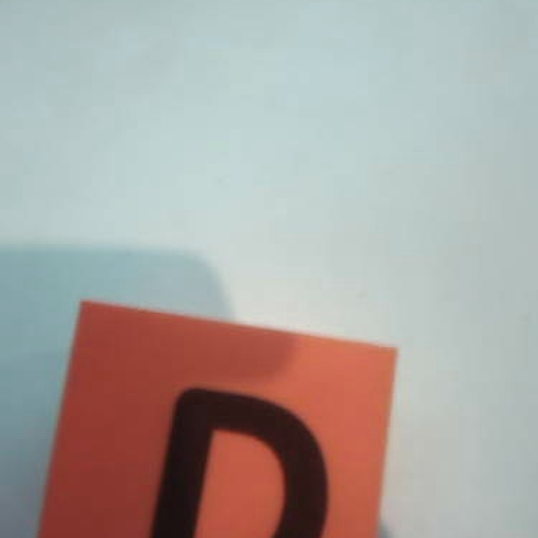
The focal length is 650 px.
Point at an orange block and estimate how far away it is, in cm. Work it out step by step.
Location: (213, 510)
Edges: (51, 471), (377, 521)
Size in the image = sqrt((377 - 51)^2 + (521 - 471)^2) = 330 px
True size ≈ 4.9 cm
Depth = focal length * true size / size in the image = 650 * 4.9 / 330 = 9.7 cm
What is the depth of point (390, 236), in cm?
15.7
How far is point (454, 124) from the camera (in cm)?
16.1
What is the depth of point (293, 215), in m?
0.156
